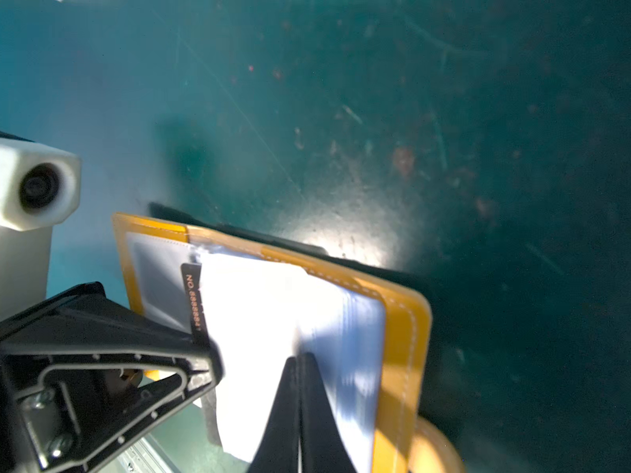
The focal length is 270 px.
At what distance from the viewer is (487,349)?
0.074 metres

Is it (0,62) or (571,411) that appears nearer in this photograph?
(571,411)

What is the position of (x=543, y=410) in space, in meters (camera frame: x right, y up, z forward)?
(0.054, -0.039, 0.072)

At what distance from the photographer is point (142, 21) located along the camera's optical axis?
0.321 feet

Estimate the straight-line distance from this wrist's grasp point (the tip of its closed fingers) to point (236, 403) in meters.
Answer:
0.043

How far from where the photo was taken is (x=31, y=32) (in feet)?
0.486

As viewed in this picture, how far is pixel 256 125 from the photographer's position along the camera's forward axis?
0.087m

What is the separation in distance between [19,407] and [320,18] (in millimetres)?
150

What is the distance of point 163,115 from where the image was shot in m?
0.108

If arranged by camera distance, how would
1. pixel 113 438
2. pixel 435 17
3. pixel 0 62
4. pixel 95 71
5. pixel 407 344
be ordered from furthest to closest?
pixel 0 62 > pixel 95 71 > pixel 113 438 > pixel 407 344 > pixel 435 17

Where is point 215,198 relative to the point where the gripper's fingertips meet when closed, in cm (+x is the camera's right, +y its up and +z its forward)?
(-3.3, 5.8, 1.1)

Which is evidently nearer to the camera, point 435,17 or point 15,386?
point 435,17

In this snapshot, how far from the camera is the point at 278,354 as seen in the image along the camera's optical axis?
0.102 metres

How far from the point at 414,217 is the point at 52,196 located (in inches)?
5.51

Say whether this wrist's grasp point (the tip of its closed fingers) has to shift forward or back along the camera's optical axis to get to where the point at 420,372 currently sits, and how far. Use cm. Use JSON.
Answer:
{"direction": "back", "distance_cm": 1.8}

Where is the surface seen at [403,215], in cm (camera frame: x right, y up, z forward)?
(2.3, 0.6, 7.3)

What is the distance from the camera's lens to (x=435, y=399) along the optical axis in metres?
0.086

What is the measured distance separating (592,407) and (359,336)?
51 mm

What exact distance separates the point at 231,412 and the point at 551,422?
11.2 cm

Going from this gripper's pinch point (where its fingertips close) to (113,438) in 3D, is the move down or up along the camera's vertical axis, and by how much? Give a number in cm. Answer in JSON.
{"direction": "down", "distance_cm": 3.0}

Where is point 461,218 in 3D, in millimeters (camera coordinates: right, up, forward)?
(34, 4, 67)

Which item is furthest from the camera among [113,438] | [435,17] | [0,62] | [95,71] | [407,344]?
[0,62]

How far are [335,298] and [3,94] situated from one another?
346 mm

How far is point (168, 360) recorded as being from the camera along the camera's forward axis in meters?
0.109

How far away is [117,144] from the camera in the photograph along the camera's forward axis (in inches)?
5.30

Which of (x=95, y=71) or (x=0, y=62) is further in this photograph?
(x=0, y=62)

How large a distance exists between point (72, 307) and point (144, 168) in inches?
2.70
